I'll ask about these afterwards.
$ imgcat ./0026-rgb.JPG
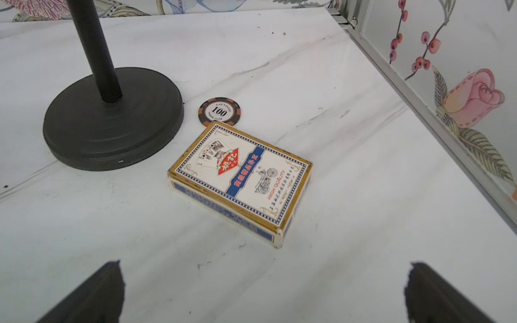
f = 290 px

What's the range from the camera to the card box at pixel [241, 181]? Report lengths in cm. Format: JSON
{"answer_cm": 20.3}
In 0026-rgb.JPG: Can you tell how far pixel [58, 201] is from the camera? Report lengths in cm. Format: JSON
{"answer_cm": 20.8}
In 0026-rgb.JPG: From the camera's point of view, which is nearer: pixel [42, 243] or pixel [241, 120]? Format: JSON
{"answer": "pixel [42, 243]"}
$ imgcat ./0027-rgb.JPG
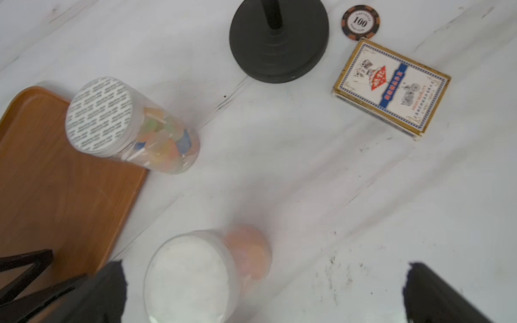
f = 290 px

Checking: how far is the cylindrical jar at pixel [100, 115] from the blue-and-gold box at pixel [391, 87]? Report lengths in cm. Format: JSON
{"answer_cm": 24.3}
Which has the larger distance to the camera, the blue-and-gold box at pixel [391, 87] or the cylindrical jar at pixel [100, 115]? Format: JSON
{"answer": "blue-and-gold box"}
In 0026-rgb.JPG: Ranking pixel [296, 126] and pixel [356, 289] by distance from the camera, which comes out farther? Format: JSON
{"answer": "pixel [296, 126]"}
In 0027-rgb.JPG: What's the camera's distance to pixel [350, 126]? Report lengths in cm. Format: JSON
{"answer_cm": 28.0}
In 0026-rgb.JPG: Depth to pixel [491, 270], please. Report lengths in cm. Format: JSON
{"answer_cm": 19.3}
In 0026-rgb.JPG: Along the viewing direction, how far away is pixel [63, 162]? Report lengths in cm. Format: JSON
{"answer_cm": 22.6}
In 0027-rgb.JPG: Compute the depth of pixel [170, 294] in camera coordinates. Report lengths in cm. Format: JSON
{"answer_cm": 17.1}
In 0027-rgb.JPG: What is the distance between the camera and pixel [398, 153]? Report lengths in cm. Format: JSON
{"answer_cm": 26.7}
